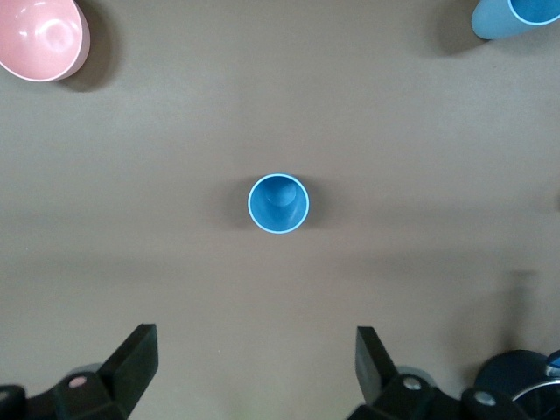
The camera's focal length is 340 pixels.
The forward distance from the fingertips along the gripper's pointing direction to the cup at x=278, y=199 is 0.38 m.
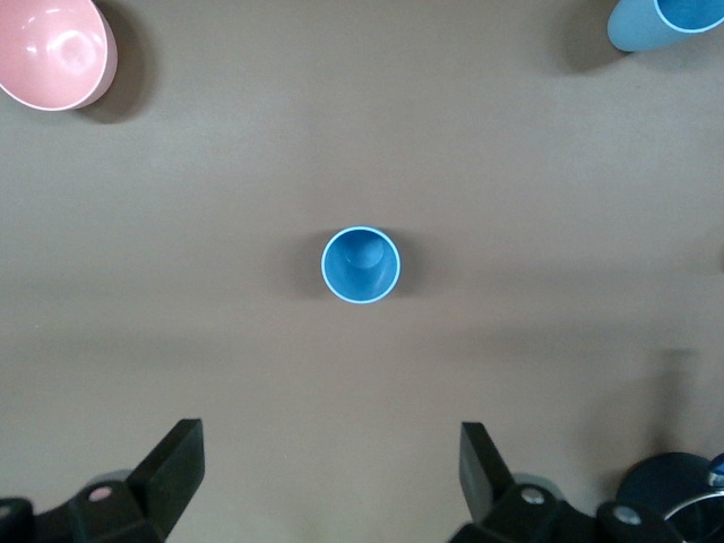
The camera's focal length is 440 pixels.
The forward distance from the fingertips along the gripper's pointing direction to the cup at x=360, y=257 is 0.38 m.
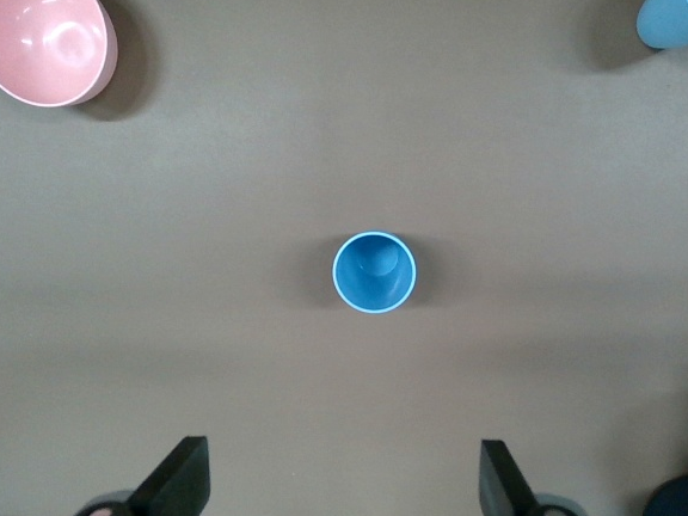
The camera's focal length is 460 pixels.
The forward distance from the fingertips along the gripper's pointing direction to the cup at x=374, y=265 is 0.38 m.
